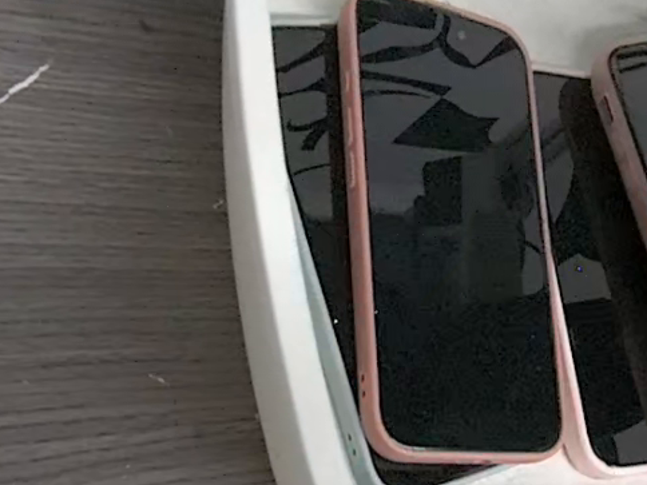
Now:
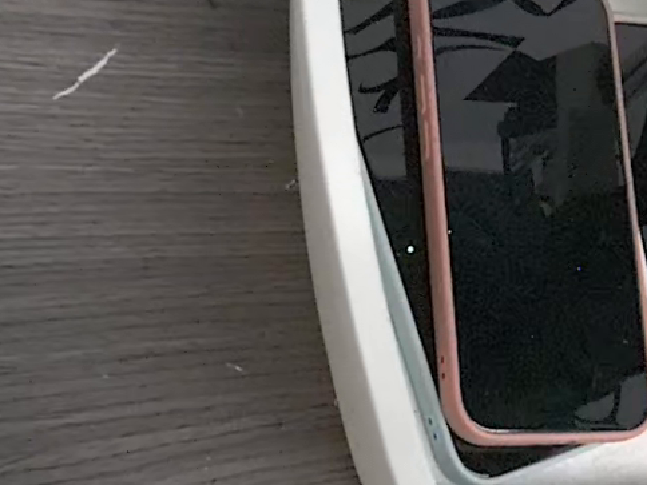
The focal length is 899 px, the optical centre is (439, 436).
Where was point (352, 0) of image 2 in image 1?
[284, 33]
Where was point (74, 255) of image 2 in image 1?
out of view
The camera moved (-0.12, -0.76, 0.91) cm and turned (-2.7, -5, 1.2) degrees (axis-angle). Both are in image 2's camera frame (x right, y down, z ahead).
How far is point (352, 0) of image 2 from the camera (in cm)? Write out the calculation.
Match in image 1: (284, 33)
Lens distortion: small, but non-square pixels can throw off triangulation
Estimated depth ≈ 27.3 cm
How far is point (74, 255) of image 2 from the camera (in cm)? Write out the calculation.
Match in image 1: out of view, so can't triangulate
Estimated depth ≈ 23.7 cm
